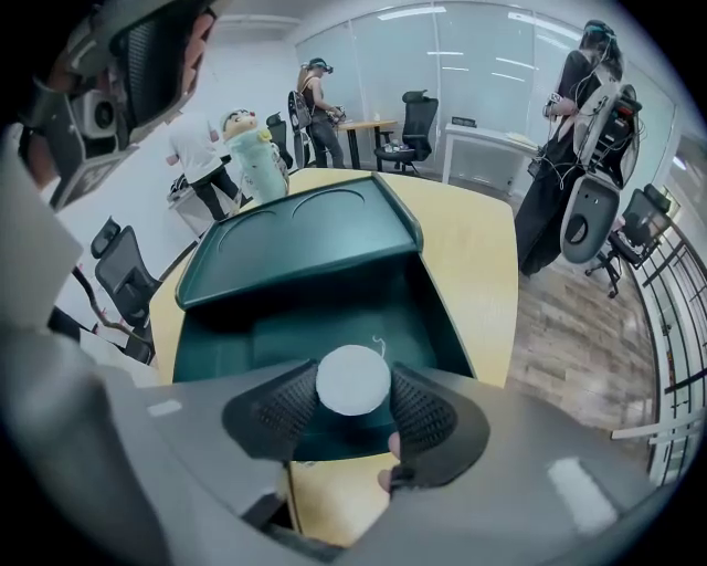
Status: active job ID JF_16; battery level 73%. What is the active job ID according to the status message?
The active job ID is JF_16.

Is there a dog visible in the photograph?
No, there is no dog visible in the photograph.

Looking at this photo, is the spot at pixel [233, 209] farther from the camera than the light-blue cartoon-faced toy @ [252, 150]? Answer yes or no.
Yes.

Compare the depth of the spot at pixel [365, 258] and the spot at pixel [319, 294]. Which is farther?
The spot at pixel [319, 294].

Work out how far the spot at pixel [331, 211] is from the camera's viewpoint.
15.9 centimetres.

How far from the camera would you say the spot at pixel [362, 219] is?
14.5 centimetres.

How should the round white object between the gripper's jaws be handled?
Hold it securely with gentle, even pressure.

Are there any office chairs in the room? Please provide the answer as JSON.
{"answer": "yes"}

